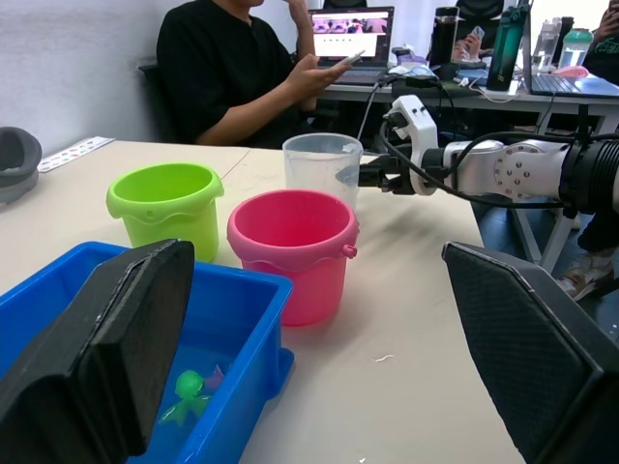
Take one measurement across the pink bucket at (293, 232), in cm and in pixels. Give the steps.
Physical span ≈ 12.9 cm
Edges: (266, 193), (340, 298)
Apparent span = √((340 − 266)² + (298 − 193)²) = 128 px
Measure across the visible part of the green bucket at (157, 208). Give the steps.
Physical span ≈ 10.9 cm
Edges: (107, 204), (215, 214)
Apparent span = √((215 − 107)² + (214 − 204)²) = 108 px
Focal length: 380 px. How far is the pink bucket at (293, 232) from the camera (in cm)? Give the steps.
Depth = focal length × physical span ÷ apparent span = 380 × 12.9 ÷ 128 = 38.3 cm
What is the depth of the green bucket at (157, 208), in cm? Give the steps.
Depth = focal length × physical span ÷ apparent span = 380 × 10.9 ÷ 108 = 38.4 cm
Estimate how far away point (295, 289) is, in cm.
31.6
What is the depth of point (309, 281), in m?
0.314
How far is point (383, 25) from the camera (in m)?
1.381
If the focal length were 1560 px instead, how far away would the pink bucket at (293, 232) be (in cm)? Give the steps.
Depth = focal length × physical span ÷ apparent span = 1560 × 12.9 ÷ 128 = 157.2 cm
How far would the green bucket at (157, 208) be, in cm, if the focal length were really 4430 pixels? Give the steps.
Depth = focal length × physical span ÷ apparent span = 4430 × 10.9 ÷ 108 = 447.1 cm
